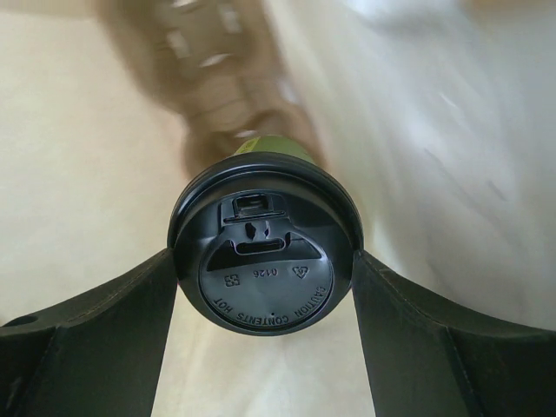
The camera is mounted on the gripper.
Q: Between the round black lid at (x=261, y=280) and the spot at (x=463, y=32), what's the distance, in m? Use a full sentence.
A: The round black lid at (x=261, y=280) and the spot at (x=463, y=32) are 0.216 m apart.
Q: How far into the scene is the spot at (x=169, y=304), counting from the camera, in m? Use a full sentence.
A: In this image, the depth of the spot at (x=169, y=304) is roughly 0.130 m.
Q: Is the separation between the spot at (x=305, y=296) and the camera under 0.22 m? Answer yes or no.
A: yes
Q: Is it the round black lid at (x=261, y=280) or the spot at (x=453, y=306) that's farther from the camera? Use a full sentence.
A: Depth comparison of the round black lid at (x=261, y=280) and the spot at (x=453, y=306): the farther is the round black lid at (x=261, y=280).
